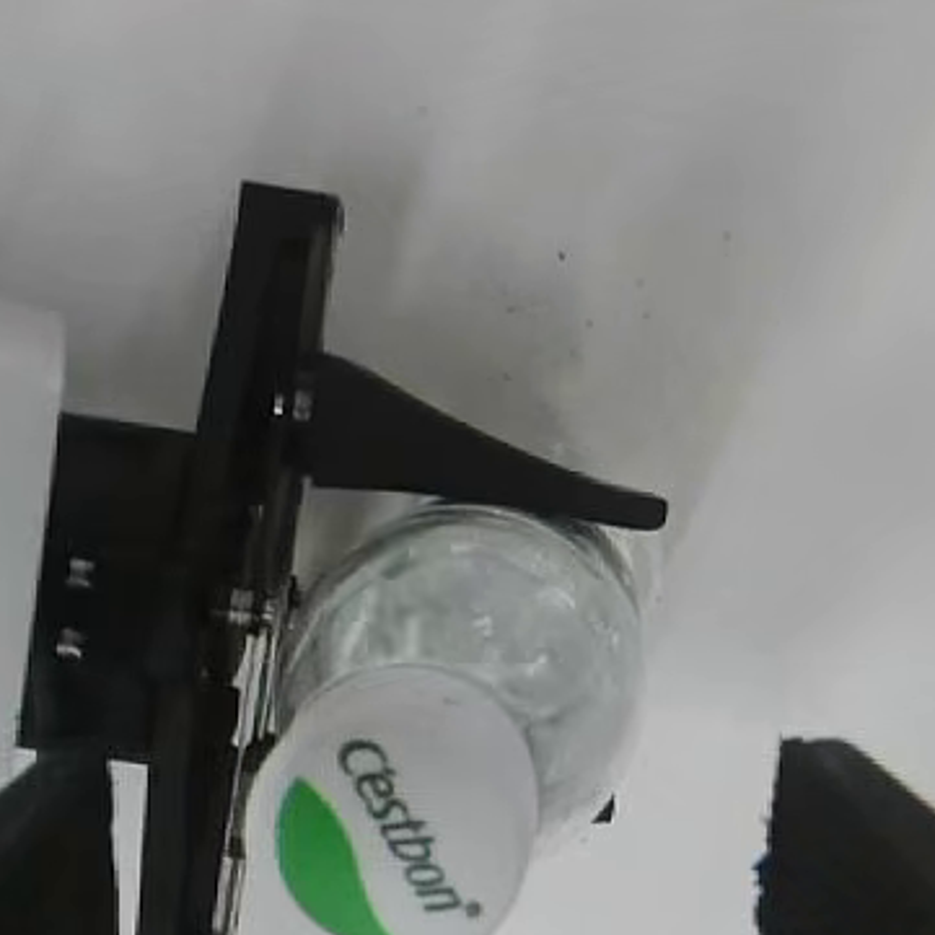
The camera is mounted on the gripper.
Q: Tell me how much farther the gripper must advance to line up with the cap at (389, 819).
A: 14 millimeters
